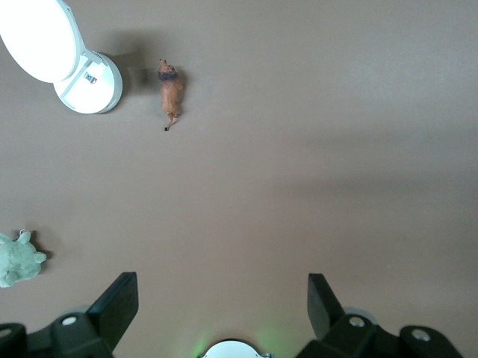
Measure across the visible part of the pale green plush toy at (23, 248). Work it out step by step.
Physical size ≈ 10.7 cm
Opposite edges: (23, 230), (23, 279)
Apparent size = 279 − 230 = 49 px
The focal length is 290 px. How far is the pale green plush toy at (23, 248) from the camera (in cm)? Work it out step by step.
Depth = focal length × physical size / apparent size = 290 × 10.7 / 49 = 63.3 cm
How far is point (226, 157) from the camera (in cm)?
60.2
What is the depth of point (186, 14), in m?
0.537
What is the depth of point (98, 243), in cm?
65.6
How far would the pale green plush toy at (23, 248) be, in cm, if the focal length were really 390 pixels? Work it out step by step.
Depth = focal length × physical size / apparent size = 390 × 10.7 / 49 = 85.2 cm
